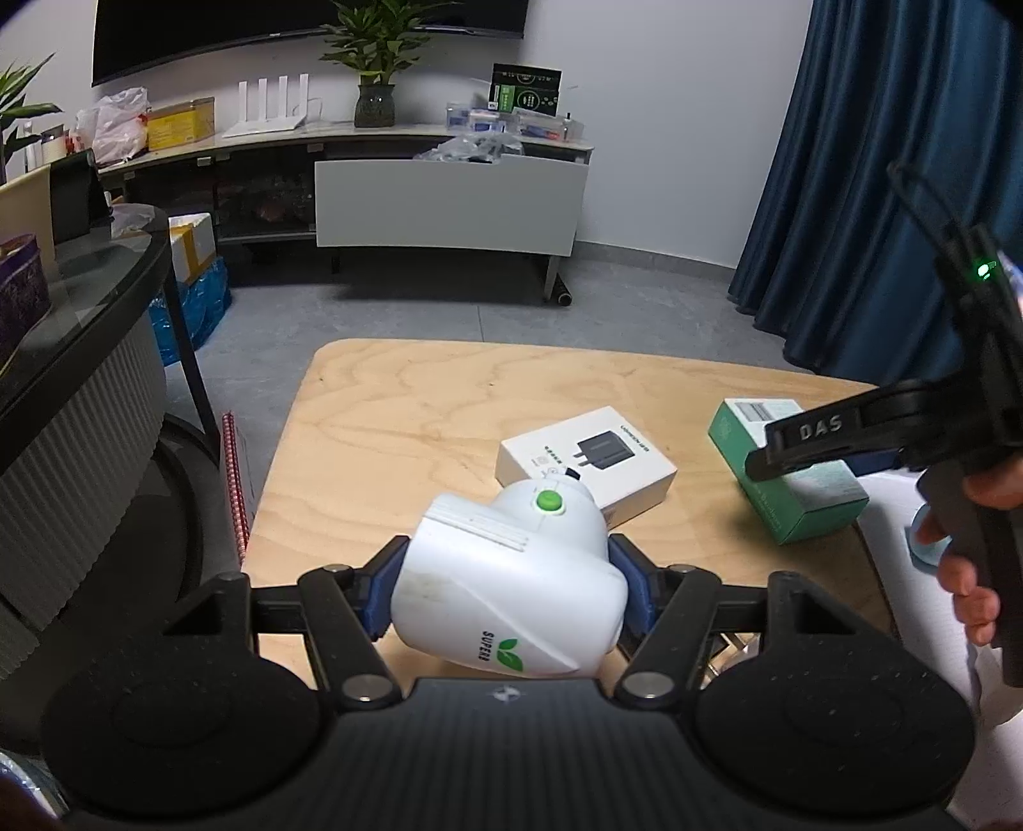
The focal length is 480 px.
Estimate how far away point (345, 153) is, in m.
0.942
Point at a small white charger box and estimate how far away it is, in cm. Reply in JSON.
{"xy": [626, 474], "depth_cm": 23.3}
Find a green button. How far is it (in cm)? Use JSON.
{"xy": [548, 500], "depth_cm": 13.4}
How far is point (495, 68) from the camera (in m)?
1.047
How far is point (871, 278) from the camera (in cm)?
94.7
